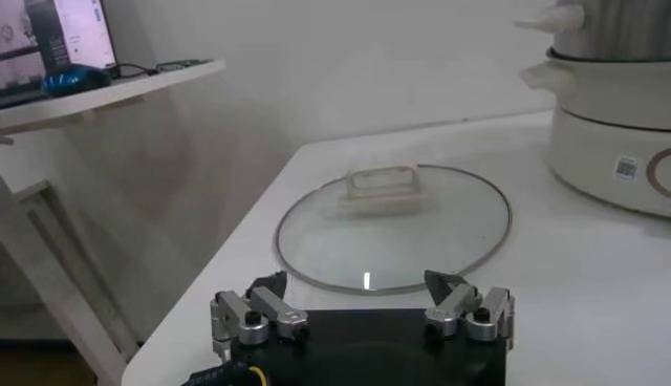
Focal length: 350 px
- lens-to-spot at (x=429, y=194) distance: 402 millimeters
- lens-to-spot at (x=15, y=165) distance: 956 millimeters
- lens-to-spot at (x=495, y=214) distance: 388 millimeters
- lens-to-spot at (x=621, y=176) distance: 334 millimeters
